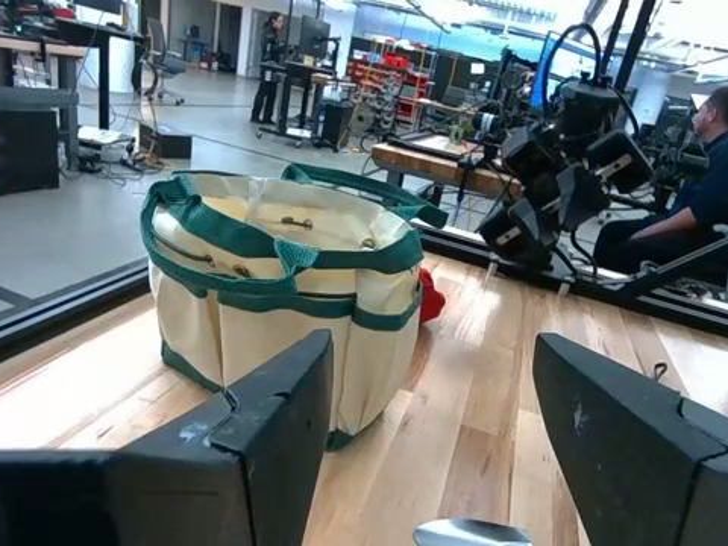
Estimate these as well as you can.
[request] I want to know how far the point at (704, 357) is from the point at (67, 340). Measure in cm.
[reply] I get 72.1 cm.
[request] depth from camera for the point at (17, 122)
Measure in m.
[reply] Roughly 2.942 m.
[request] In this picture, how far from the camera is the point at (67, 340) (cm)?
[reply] Somewhere near 40.3 cm.
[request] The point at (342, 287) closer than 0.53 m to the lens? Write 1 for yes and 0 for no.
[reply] 1
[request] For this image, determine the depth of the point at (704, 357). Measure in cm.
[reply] Maybe 61.8 cm.
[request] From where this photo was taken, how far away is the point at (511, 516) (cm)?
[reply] Its depth is about 31.1 cm.
